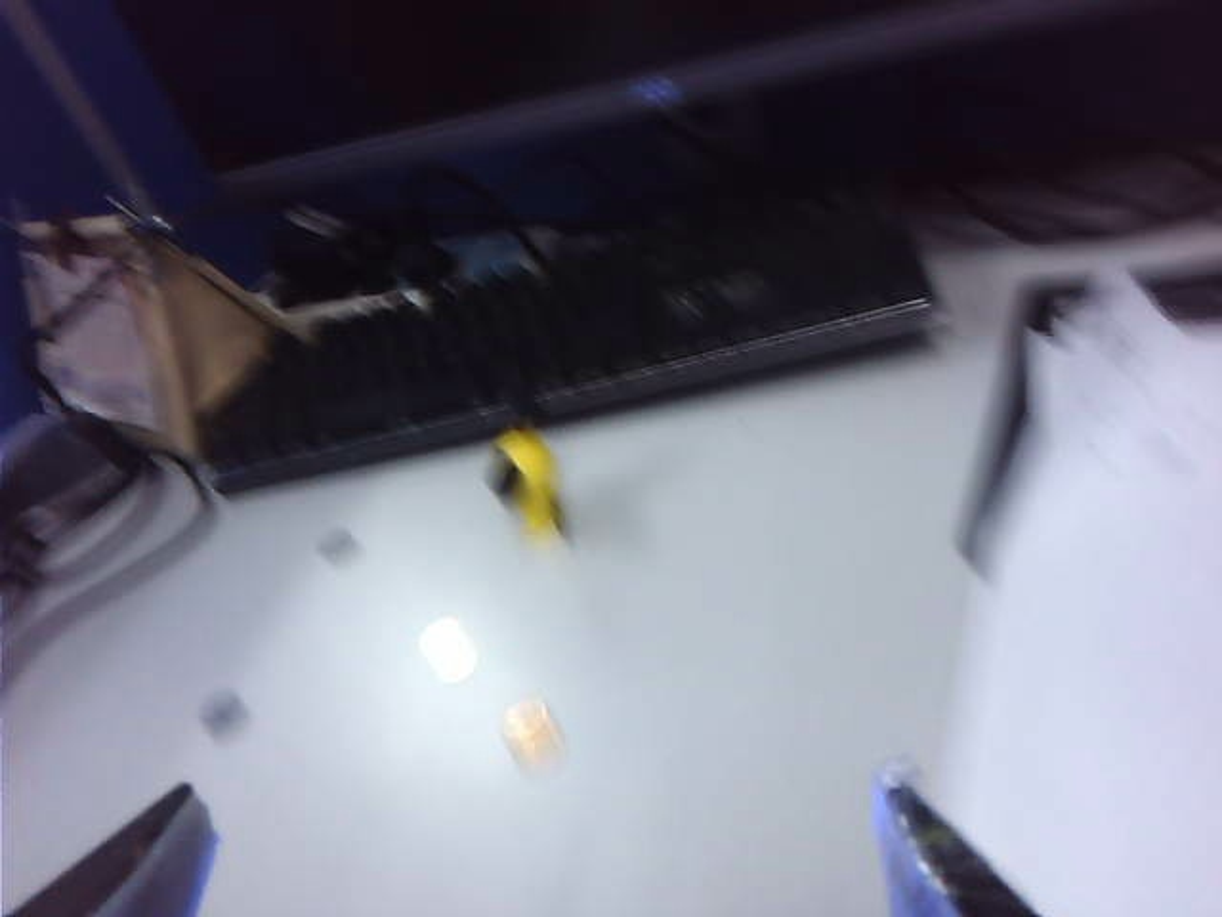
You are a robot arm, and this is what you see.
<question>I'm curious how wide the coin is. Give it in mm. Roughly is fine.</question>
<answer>21 millimeters</answer>
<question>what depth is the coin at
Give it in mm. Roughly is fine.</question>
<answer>328 millimeters</answer>
